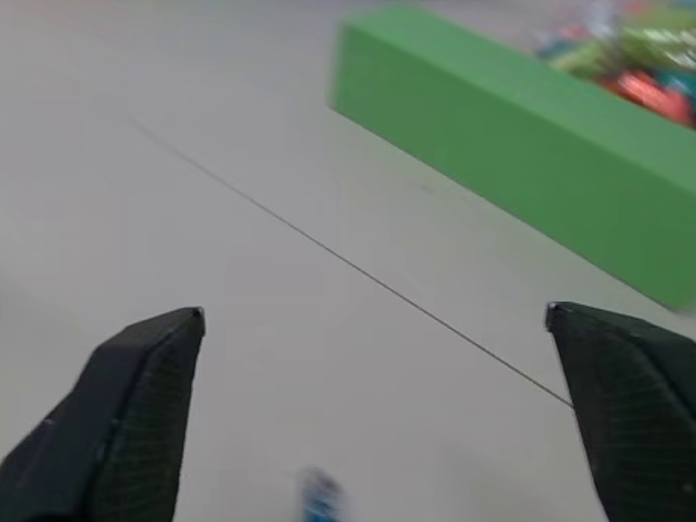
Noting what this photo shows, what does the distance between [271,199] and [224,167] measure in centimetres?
3.1

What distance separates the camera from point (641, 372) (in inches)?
2.96

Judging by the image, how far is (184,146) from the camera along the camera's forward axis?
279mm

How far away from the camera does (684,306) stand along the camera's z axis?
0.256 meters

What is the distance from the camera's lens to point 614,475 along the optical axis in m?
0.083

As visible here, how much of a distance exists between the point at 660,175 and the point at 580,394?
0.181 m

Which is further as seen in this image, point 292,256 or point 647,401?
point 292,256

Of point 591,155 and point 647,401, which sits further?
point 591,155

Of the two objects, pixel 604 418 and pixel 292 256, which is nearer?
pixel 604 418

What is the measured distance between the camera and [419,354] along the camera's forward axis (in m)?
0.209

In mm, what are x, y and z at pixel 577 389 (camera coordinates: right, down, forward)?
(36, 20, 95)

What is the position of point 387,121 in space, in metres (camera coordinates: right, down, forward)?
(0.020, -0.072, 0.317)

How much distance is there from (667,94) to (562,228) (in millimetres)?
140

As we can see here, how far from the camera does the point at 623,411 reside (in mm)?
80

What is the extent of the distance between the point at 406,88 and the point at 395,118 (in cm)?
1.8

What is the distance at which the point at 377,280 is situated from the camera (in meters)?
0.234

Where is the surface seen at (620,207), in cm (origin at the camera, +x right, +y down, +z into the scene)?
(11.3, -2.2, 25.6)

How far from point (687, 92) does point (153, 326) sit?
0.359 m

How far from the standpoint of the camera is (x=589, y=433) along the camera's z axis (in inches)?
3.60

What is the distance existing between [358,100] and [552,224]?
120 mm

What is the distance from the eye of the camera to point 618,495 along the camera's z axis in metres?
0.082
